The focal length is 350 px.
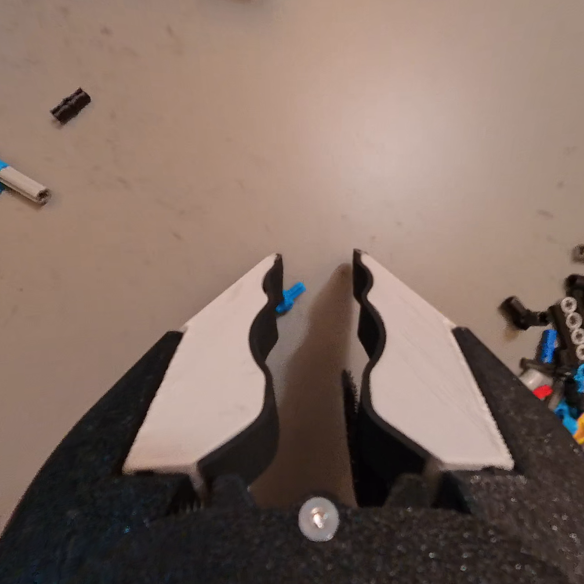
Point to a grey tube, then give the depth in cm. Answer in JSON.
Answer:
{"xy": [23, 183], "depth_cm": 14.9}

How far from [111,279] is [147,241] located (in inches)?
0.84

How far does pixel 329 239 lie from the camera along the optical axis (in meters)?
0.160

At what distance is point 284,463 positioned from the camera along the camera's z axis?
0.502 ft

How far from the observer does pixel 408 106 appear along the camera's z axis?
0.542 ft

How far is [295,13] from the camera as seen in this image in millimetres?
165

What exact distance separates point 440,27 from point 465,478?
0.201m

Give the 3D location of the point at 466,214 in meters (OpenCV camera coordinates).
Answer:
(0.085, -0.037, 0.163)

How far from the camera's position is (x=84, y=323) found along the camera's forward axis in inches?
6.04

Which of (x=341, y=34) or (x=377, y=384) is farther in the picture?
(x=341, y=34)

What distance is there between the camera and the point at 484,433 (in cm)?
6.4

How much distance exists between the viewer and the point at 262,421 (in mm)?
71

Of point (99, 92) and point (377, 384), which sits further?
point (99, 92)

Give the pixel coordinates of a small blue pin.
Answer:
[290, 296]

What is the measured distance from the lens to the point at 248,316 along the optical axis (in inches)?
3.93

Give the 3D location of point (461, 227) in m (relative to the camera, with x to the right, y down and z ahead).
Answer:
(0.082, -0.031, 0.163)

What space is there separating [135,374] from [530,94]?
21.3 centimetres

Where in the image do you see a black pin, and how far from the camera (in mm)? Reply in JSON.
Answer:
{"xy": [70, 105], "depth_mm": 154}

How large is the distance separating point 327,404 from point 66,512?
11.0cm
